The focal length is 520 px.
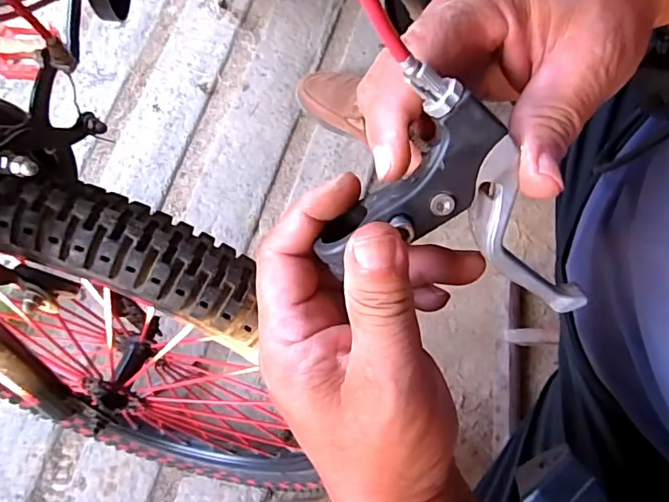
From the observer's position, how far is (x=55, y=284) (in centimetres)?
31.2

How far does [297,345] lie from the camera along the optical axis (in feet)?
0.644

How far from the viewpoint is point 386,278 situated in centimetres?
18.3

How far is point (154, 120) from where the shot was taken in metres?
0.844

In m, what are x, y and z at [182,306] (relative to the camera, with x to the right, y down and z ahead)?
(-0.087, 0.032, 0.297)

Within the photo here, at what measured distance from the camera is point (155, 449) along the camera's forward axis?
0.648 metres

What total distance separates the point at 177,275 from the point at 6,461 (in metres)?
0.579

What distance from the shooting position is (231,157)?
2.681 ft

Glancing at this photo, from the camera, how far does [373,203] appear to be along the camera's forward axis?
20.3 centimetres

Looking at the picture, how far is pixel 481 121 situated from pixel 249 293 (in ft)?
0.583

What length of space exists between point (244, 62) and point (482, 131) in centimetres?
76.9

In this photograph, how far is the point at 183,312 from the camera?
0.300 m

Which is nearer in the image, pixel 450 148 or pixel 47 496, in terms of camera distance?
pixel 450 148

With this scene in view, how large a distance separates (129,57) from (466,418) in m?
0.792

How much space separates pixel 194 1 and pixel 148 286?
2.580 feet

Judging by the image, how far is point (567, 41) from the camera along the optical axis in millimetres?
192

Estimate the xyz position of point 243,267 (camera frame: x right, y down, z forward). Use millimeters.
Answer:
(-55, 10, 313)

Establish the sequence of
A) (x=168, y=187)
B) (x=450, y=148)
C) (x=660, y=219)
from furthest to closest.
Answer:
(x=168, y=187) → (x=660, y=219) → (x=450, y=148)

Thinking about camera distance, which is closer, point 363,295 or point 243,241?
point 363,295

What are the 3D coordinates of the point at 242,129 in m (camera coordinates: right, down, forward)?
(-0.148, -0.194, 0.831)

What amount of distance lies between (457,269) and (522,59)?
0.280 feet

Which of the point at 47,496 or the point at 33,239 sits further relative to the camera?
the point at 47,496

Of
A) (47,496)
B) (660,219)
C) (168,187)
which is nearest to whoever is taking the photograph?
(660,219)
